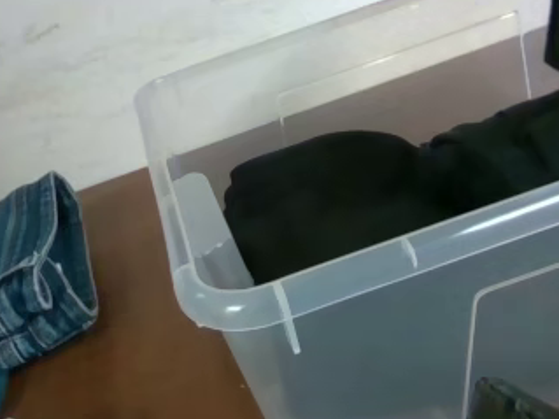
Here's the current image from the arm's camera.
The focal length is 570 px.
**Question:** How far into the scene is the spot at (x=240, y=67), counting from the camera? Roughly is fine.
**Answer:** 0.40 m

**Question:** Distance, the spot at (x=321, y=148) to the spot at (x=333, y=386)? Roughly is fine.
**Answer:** 0.23 m

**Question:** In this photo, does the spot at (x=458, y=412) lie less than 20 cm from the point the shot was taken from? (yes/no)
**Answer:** No

